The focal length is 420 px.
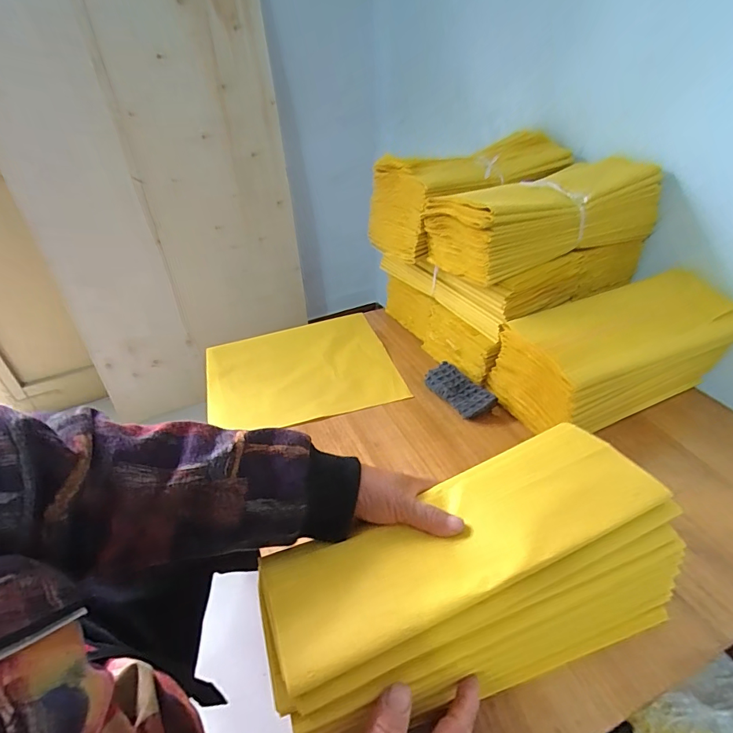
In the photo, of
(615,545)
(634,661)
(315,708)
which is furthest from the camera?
(634,661)

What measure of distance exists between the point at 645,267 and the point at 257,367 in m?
0.653

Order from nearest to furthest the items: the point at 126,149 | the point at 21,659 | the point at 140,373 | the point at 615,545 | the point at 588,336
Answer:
the point at 21,659 → the point at 615,545 → the point at 588,336 → the point at 126,149 → the point at 140,373

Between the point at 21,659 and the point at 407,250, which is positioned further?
the point at 407,250

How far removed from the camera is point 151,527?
29.3 cm

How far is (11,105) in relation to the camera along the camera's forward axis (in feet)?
2.844

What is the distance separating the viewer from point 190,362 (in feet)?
3.855

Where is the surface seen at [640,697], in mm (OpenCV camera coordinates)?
(222, 269, 341)

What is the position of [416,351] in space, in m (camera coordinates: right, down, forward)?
(0.087, -0.026, 0.728)

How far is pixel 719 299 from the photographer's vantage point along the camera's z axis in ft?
1.815

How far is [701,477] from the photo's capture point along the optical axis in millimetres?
512

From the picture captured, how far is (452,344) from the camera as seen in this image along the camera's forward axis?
26.65 inches

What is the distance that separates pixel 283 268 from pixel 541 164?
68.6 centimetres

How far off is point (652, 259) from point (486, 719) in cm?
67.1

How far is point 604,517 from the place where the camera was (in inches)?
12.82

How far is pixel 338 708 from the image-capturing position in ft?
0.858

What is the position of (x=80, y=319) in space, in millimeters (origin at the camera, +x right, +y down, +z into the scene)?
(-712, -117, 1046)

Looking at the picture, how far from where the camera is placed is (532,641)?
306 millimetres

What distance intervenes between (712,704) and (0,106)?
5.700ft

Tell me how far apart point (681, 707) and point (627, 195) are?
0.809 meters

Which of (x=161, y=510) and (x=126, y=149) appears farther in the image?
(x=126, y=149)

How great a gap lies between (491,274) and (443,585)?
387mm

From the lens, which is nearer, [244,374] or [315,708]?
[315,708]
